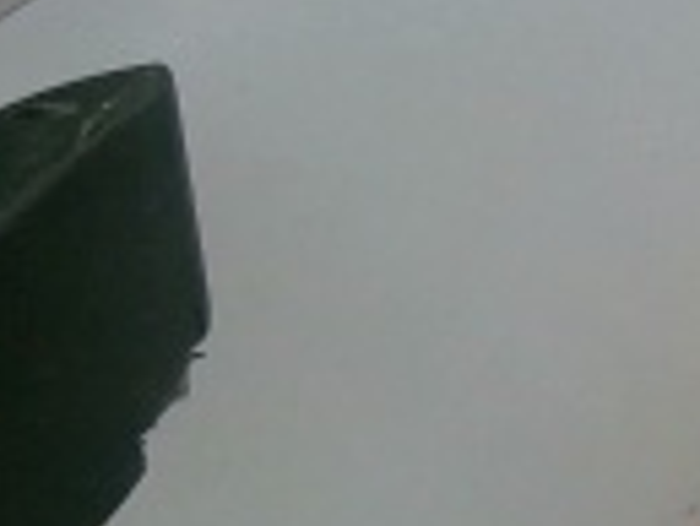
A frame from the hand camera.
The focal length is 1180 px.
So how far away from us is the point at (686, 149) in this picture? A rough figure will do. 9 inches, roughly.
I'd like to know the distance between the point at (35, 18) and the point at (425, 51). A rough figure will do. Roughly 5 inches in a straight line.
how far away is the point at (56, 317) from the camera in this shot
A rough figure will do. It's 3 inches away.
